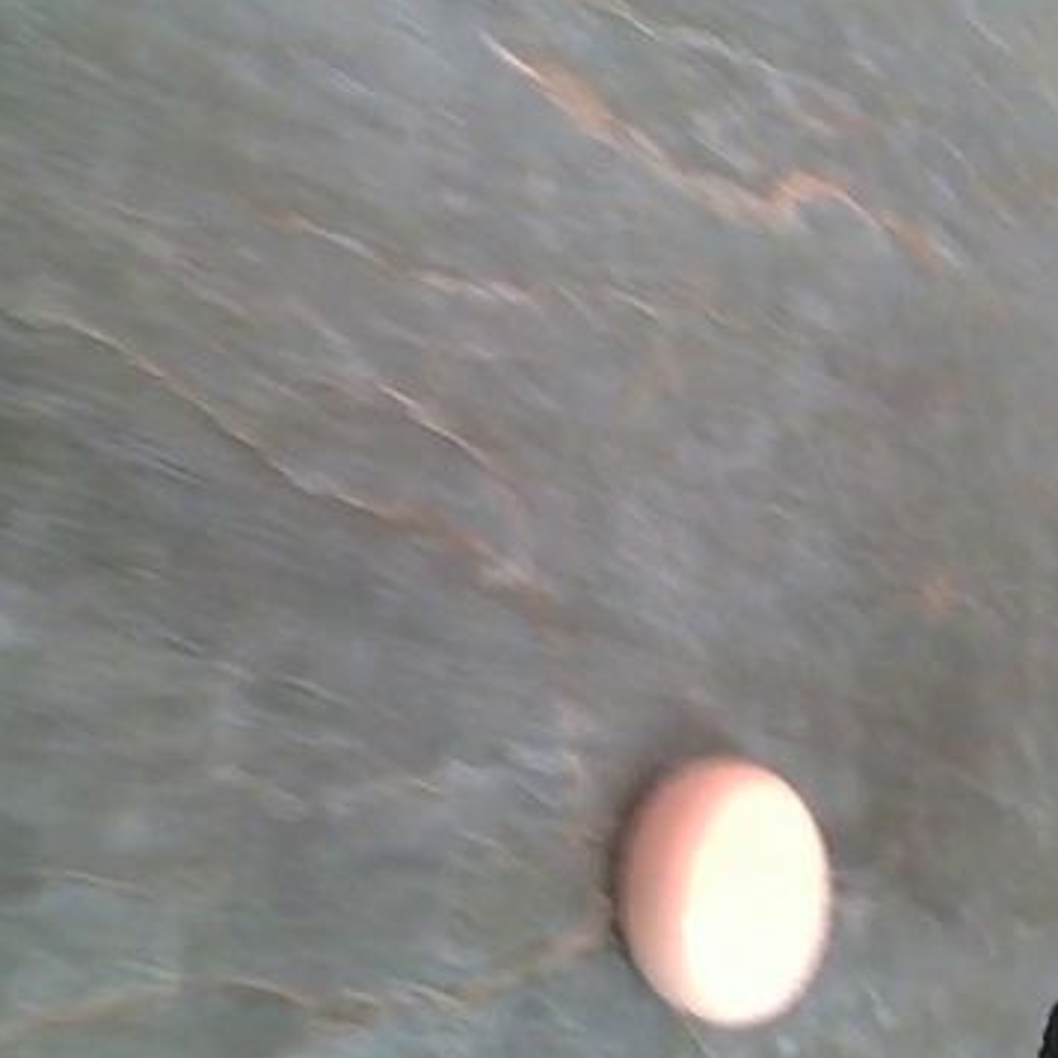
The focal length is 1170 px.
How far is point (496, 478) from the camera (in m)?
0.214
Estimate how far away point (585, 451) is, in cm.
23.0
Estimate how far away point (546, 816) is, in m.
0.213
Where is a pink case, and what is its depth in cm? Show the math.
Position in the image: (724, 887)
Edge pixels: (723, 757), (723, 1026)
Size in the image = 1026 − 757 = 269 px
Real size ≈ 5.0 cm
Distance from the camera = focal length × real size ÷ size in the image = 1170 × 5.0 ÷ 269 = 21.7 cm
